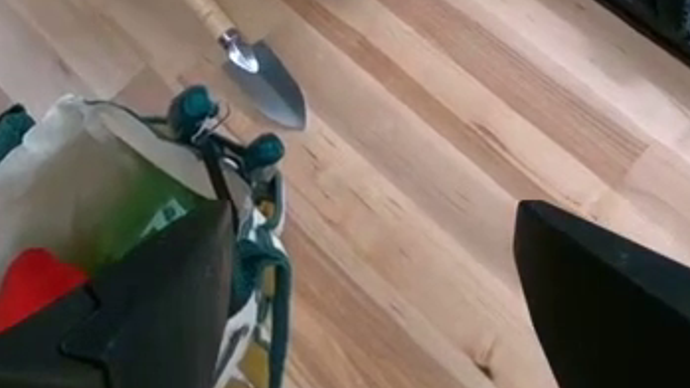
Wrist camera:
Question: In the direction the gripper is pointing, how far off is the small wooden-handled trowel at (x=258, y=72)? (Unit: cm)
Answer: 31.1 cm.

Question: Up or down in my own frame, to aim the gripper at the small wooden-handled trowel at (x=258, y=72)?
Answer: You'd move down.

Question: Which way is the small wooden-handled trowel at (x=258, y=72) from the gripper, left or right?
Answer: Left, that's it.

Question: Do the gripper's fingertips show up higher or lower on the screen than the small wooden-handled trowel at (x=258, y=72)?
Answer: In the image, the gripper's fingertips appear lower than the small wooden-handled trowel at (x=258, y=72).

